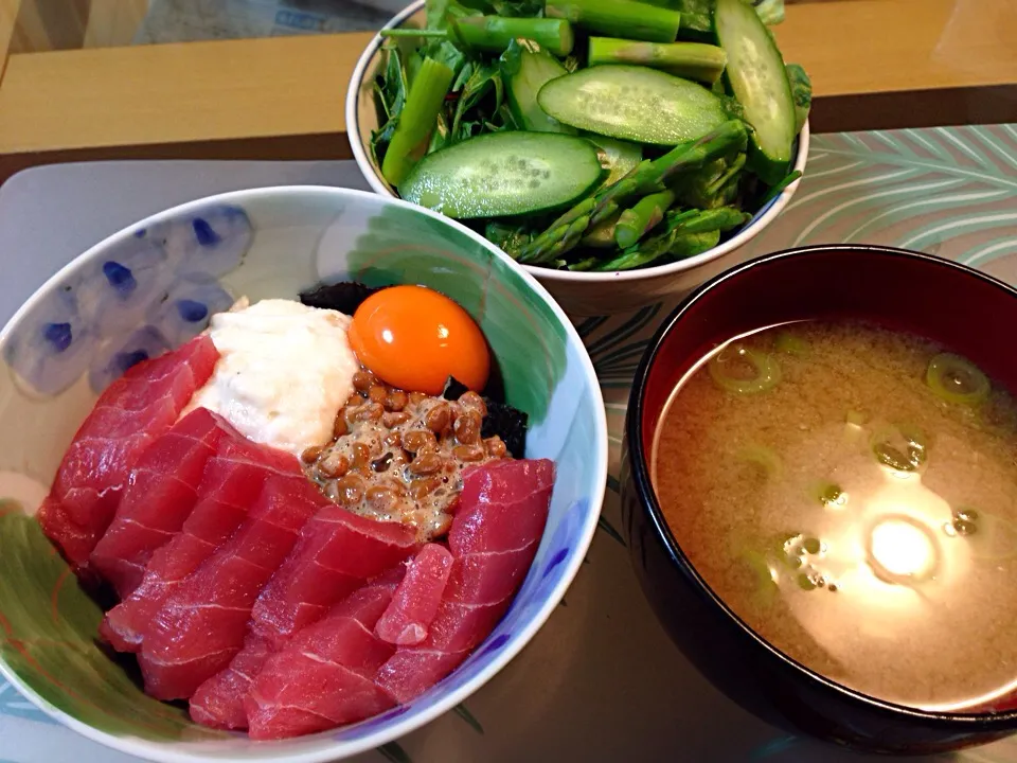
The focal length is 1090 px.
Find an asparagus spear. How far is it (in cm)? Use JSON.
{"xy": [632, 190], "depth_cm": 32.7}
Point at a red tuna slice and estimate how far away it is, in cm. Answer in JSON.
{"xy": [479, 569], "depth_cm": 26.9}
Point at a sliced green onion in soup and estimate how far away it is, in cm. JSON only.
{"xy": [744, 370], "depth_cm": 29.4}
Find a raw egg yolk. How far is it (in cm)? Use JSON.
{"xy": [418, 340], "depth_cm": 30.7}
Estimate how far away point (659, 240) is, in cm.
32.7
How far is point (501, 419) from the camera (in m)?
0.304
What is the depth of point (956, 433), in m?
0.286
